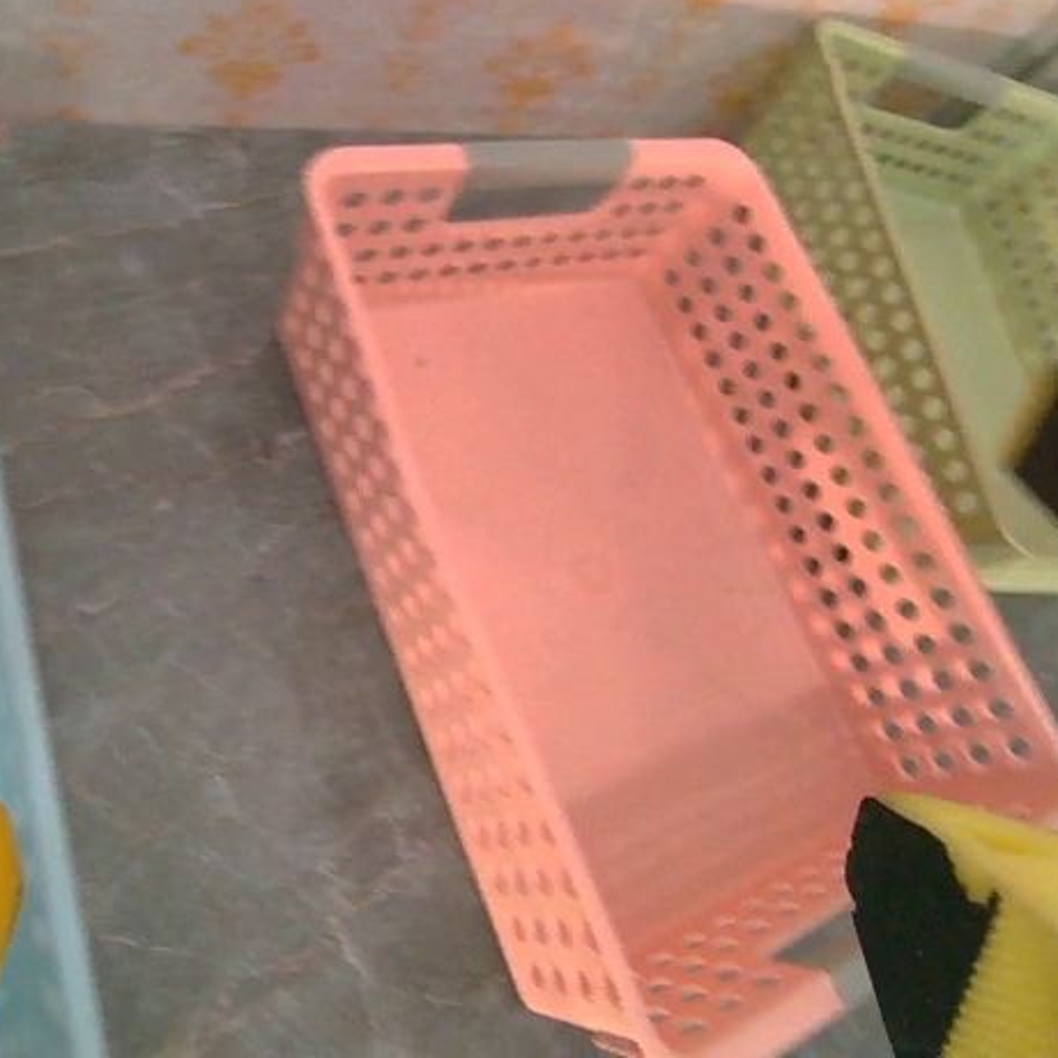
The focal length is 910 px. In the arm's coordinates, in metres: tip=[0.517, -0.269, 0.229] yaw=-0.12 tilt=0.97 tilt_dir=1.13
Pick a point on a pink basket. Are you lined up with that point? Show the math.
Pink basket: at (610, 599)
Going straight down, the gripper lands at: (141, 902)
Error right in the image ≈ 0.170 m
Error up in the image ≈ 0.115 m
Image right, in the arm's axes = (cos(yaw), sin(yaw)) = (cos(-0.12), sin(-0.12)) = (0.993, -0.120)
Image up, in the arm's axes = (-sin(yaw), cos(yaw)) = (0.120, 0.993)
Move = error right · image right + error up · image up = 0.170 · (0.993, -0.120) + 0.115 · (0.120, 0.993) = (0.183, 0.094) m
New position = tip + move = (0.517, -0.269) + (0.183, 0.094) = (0.700, -0.175) m
Distance to move = √(0.183² + 0.094²) = 0.206 m
Lined up (within 0.02 m)? 0.206 ≥ 0.02, so no
